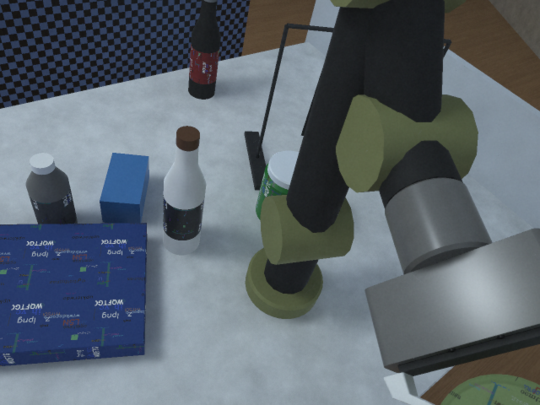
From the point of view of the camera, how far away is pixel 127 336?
1.896 feet

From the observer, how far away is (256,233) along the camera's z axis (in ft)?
2.551

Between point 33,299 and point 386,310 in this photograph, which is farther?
point 33,299

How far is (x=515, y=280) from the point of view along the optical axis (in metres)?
0.309

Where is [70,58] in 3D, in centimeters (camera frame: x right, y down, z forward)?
(-54.2, -39.1, 121.1)

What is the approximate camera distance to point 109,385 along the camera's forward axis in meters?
0.572

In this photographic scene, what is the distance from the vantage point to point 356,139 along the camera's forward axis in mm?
421

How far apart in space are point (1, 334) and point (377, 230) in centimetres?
61.5

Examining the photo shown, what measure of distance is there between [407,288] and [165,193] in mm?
385

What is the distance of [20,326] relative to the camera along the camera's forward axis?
56.1cm

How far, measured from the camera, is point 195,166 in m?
0.600

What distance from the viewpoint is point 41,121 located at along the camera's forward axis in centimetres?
86.0

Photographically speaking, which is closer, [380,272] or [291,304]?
[291,304]

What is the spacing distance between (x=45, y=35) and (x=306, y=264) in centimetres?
95.4

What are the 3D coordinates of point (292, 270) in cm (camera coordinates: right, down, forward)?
(3.1, 9.5, 62.0)

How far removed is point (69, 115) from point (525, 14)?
3472 mm

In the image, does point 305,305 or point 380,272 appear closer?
point 305,305
